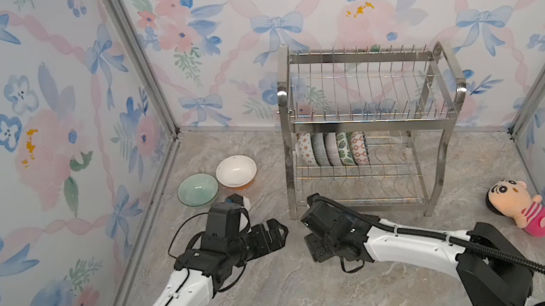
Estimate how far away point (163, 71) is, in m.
1.10
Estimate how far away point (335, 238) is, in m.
0.69
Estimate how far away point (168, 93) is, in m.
1.16
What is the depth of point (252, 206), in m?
1.03
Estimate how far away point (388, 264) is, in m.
0.93
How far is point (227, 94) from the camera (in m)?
1.16
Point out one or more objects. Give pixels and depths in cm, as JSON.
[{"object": "pale green bowl", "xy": [196, 190], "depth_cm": 104.0}, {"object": "green leaf pattern bowl", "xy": [344, 150], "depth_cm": 102.0}, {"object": "green white patterned bowl", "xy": [305, 142], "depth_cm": 102.2}]
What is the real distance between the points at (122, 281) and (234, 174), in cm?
40.3
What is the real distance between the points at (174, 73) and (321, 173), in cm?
54.5
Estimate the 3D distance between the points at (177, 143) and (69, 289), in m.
0.57
